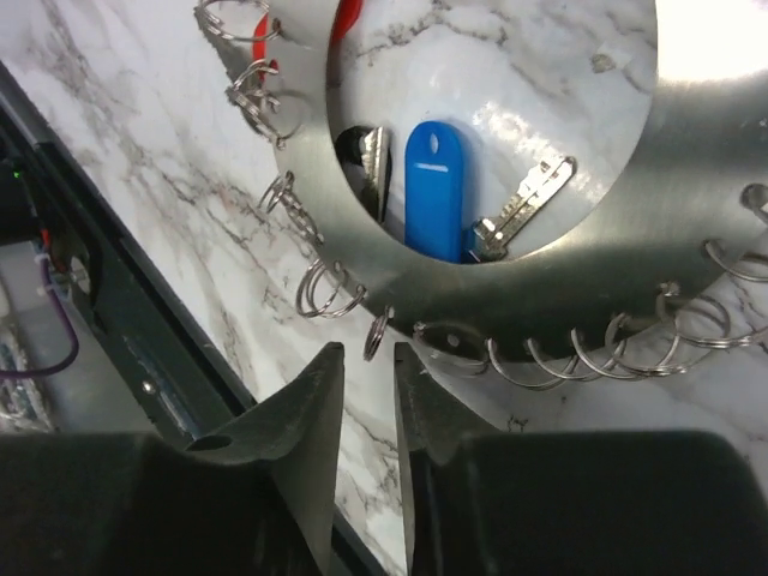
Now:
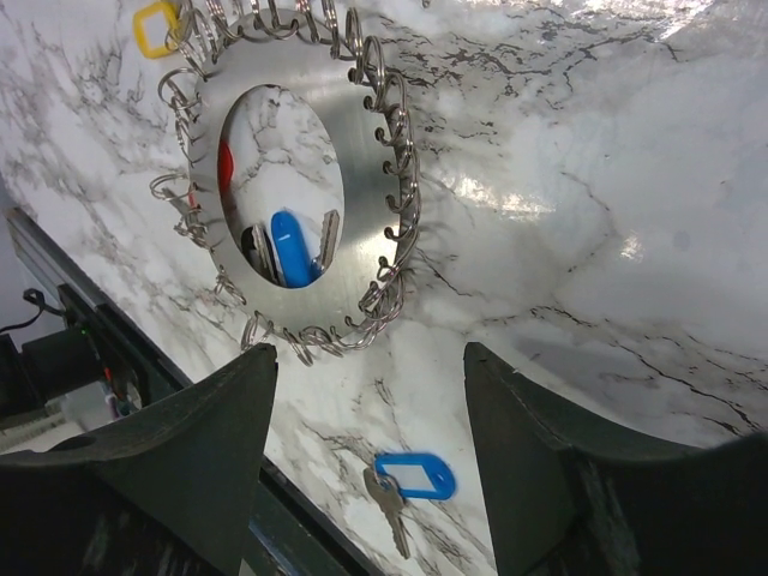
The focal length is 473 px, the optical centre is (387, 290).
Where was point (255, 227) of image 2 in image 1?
[376, 131]
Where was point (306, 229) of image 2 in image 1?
[485, 169]
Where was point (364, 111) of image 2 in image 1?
out of view
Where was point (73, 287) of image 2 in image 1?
[6, 109]
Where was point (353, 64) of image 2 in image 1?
out of view
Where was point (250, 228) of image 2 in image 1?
[361, 129]
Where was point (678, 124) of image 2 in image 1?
out of view
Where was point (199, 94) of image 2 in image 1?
out of view
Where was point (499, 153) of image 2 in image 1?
out of view
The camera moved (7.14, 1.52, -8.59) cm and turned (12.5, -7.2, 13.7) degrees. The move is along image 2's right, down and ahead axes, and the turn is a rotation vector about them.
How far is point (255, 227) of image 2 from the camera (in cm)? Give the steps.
Match in image 1: (376, 131)
Lens distortion: small
With the camera's turn undone = (376, 131) rotated by (-12.5, 7.2, -13.7) degrees = (411, 239)
Shift in x = 411 - 255 = 156 px
Pixels from centre = 411 - 387 = 24 px
Depth = (focal length * move right - pixels from centre * move ahead) / shift = (473 * 7.14 - 24 * (-8.59)) / 156 = (3377.22 - (-206.16)) / 156 = 3583.38 / 156 = 23.0 cm
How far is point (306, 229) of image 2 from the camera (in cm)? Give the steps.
Match in image 1: (485, 169)
Lens distortion: small
With the camera's turn undone = (485, 169) rotated by (-12.5, 7.2, -13.7) degrees = (524, 245)
Shift in x = 524 - 306 = 218 px
Pixels from centre = 524 - 387 = 137 px
Depth = (focal length * move right - pixels from centre * move ahead) / shift = (473 * 7.14 - 137 * (-8.59)) / 218 = (3377.22 - (-1176.83)) / 218 = 4554.05 / 218 = 20.9 cm
